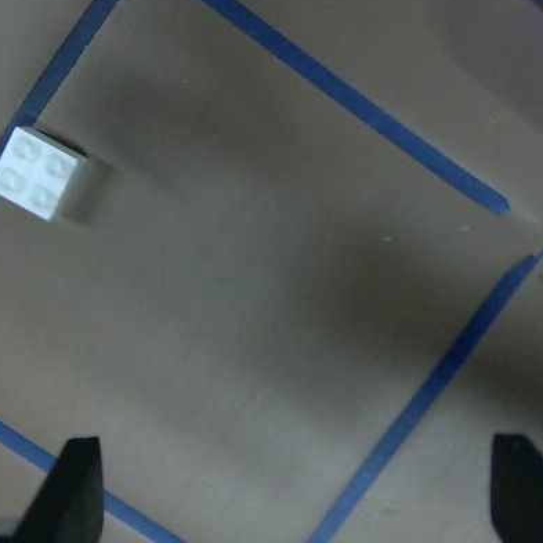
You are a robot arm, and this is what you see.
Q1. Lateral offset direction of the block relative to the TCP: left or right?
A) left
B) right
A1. A

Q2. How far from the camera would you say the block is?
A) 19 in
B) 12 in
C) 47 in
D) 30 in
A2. B

